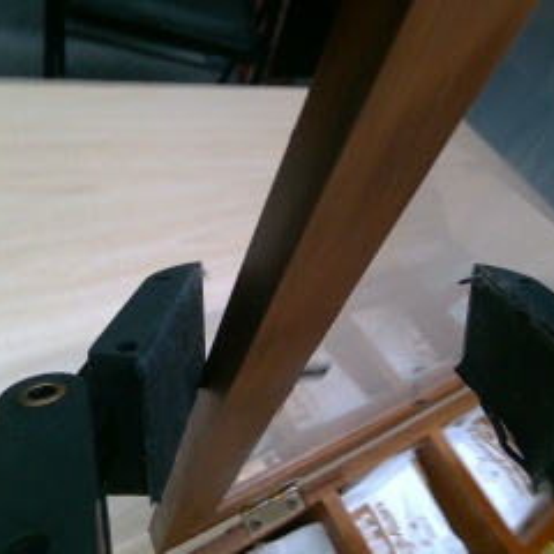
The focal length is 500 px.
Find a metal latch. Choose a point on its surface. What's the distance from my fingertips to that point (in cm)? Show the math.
Where the fingertips would meet: pixel (338, 310), depth ≈ 11.4 cm
Metal latch: pixel (273, 511), depth ≈ 17.8 cm
Ahead = object depth − fingertip depth = 17.8 − 11.4 = 6.4 cm
Right of the fingertips ≈ -1.7 cm
Down from the fingertips ≈ 7.6 cm
Distance = √(ahead² + right² + down²) = √(6.4² + (-1.7)² + 7.6²) = 10.1 cm
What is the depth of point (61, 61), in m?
0.992
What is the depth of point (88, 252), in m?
0.279
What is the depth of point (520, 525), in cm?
22.4
